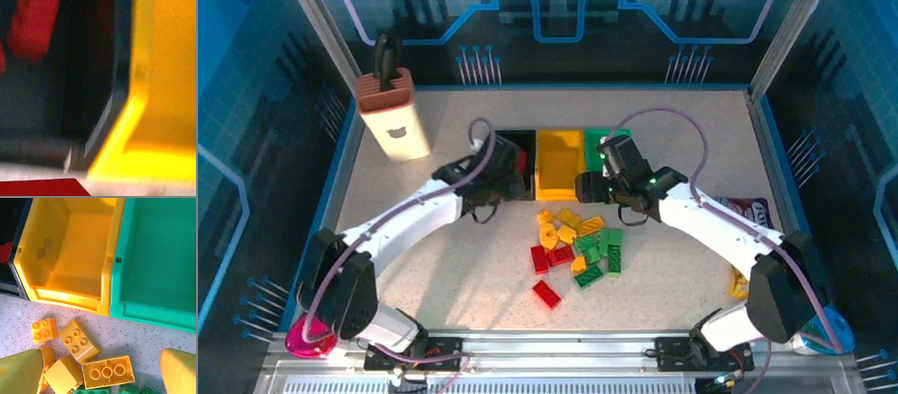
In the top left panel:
Query: Distance of the spot at <36, 119> from the lens, in centimetres?
Result: 22.2 cm
Query: Okay, the spot at <92, 188> versus the spot at <119, 133>: which one's closer to the camera?
Result: the spot at <119, 133>
Query: From the camera, how far is the spot at <77, 160>, in centimetres?
Result: 19.0 cm
Query: How far back from the lens is the spot at <103, 127>, in centimetres?
Result: 17.5 cm
Query: Compute the depth of the spot at <85, 163> in camera coordinates. Report lengths in centimetres.
Result: 19.2 cm
Query: How much distance separates the camera from the spot at <156, 165>, in centimetres?
Result: 21.2 cm
